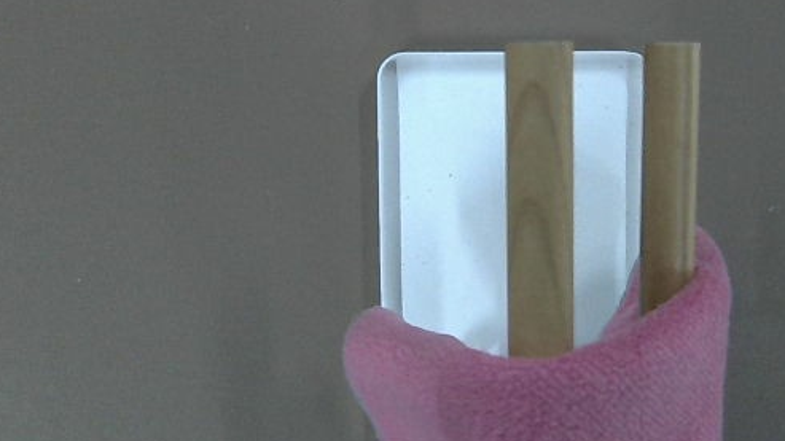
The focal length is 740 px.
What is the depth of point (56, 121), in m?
0.269
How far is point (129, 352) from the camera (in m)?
0.279
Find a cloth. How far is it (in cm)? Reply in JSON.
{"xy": [489, 437], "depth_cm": 15.0}
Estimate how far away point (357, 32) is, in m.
0.281
